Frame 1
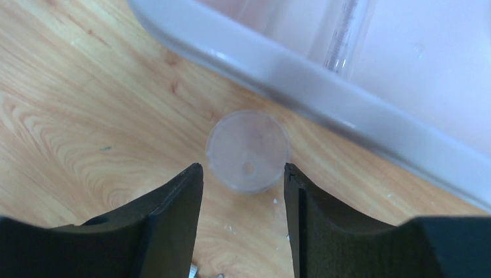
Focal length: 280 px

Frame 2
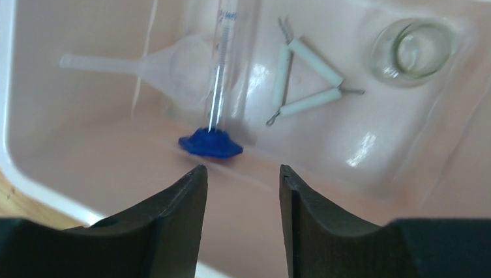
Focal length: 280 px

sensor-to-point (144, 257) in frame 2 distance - 2.4 inches
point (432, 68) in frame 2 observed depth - 8.7 inches
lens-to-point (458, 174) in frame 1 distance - 2.8 inches
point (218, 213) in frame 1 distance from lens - 8.5 inches
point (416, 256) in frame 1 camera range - 1.3 inches
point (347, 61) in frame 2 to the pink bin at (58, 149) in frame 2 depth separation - 2.0 inches
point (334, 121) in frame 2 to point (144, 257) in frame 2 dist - 8.6 inches
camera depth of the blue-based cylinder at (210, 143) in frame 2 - 9.8 inches
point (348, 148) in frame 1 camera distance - 8.4 inches
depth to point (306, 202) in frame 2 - 3.6 inches
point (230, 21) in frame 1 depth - 2.7 inches
